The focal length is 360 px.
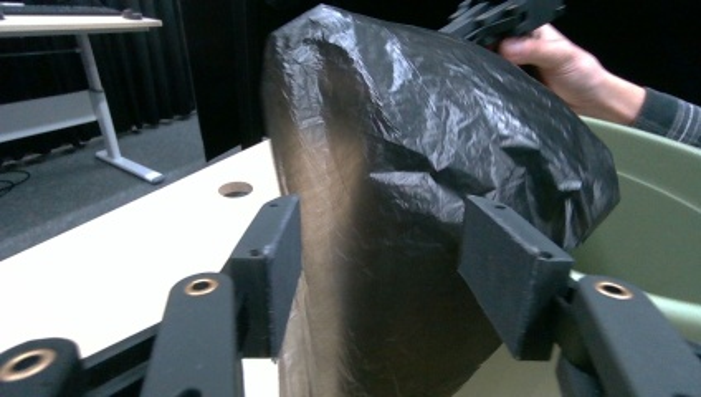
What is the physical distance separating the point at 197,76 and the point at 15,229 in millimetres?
942

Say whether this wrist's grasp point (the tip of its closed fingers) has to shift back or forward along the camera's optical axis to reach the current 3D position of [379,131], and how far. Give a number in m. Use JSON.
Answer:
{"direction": "forward", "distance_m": 0.023}

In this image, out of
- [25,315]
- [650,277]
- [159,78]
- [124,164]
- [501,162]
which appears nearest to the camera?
[501,162]

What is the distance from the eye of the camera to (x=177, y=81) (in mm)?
2438

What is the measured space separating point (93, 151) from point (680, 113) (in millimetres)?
2485

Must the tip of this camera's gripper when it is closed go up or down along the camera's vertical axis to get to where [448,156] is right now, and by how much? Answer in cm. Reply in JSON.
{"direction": "up", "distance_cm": 2.2}

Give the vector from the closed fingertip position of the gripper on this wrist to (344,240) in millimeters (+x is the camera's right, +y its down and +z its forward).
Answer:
(-12, 9, 29)

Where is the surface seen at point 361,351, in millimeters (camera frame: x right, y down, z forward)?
(4, 62, 146)

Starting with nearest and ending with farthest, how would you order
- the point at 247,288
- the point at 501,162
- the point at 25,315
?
the point at 247,288, the point at 501,162, the point at 25,315

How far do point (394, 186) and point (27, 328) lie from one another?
357 millimetres

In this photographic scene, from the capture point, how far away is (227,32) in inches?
57.55

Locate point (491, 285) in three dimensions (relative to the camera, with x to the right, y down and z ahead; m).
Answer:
(0.034, 0.021, 0.086)

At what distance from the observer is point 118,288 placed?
1.130ft

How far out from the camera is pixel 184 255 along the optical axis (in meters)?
0.391

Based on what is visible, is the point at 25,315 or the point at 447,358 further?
the point at 25,315

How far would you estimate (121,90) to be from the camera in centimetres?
215.7

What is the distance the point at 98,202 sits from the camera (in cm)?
160.9

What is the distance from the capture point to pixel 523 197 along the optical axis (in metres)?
0.133

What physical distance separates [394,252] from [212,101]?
5.302ft

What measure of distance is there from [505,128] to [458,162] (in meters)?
0.040

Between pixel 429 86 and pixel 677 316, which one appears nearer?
pixel 677 316

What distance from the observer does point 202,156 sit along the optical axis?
2.078m

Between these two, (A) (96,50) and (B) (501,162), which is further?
(A) (96,50)

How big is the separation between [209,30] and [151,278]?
133.6 cm

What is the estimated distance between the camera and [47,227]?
1445 mm

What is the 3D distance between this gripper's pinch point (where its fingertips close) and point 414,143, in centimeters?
3.1

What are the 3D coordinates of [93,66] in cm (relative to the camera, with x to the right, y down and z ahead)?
(-123.0, -63.0, 170.0)
